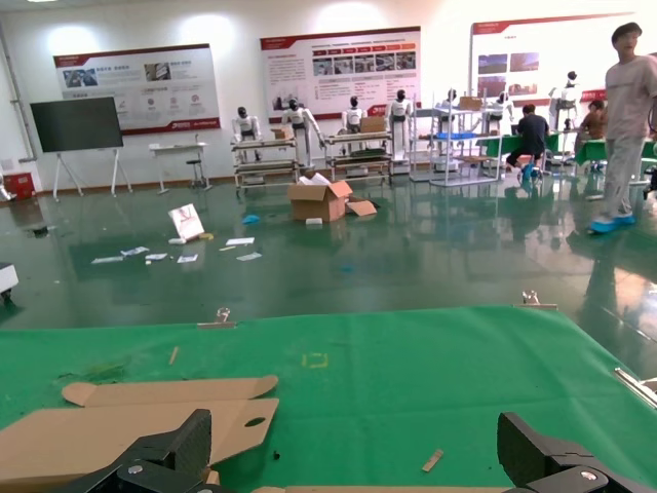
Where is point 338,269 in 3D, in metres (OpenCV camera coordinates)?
(0.062, 0.169, 3.325)

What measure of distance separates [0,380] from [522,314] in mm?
873

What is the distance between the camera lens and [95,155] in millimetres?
6821

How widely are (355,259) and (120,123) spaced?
5.37m

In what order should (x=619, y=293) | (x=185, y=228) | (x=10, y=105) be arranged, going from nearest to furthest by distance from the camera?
1. (x=619, y=293)
2. (x=185, y=228)
3. (x=10, y=105)

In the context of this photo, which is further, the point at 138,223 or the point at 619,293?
the point at 138,223

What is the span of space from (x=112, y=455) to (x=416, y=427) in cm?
33.4

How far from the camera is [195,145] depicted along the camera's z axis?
22.826 feet

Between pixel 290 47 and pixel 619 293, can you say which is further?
pixel 290 47

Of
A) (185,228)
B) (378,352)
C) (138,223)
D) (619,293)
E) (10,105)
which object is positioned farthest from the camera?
(10,105)

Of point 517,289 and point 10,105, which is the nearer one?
point 517,289

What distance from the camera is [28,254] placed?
13.476 feet

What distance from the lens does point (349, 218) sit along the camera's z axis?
4.87 metres

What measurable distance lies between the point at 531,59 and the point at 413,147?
2314 mm

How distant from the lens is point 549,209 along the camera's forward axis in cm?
489.4

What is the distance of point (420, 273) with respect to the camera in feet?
10.43

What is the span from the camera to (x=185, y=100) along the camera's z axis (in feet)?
22.03

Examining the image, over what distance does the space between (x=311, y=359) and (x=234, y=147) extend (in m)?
6.33

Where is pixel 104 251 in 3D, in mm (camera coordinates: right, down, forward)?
(-2326, 21, 4103)

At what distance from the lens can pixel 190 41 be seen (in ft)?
21.37

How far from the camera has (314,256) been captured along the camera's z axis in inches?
144.85

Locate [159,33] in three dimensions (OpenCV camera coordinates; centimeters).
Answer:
(-276.8, -348.9, 644.0)

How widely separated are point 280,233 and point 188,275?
1.28 meters
